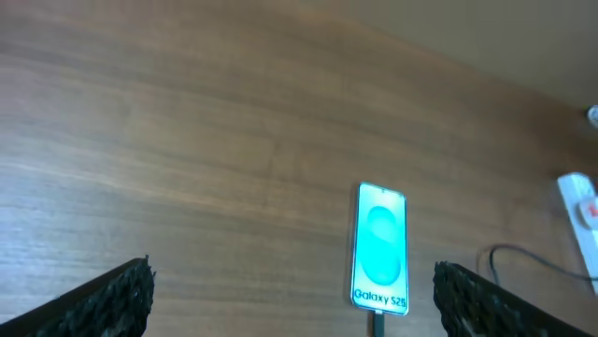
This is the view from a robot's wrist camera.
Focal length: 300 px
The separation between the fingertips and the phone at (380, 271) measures 27.7 cm.
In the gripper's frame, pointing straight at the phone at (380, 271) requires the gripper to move down.
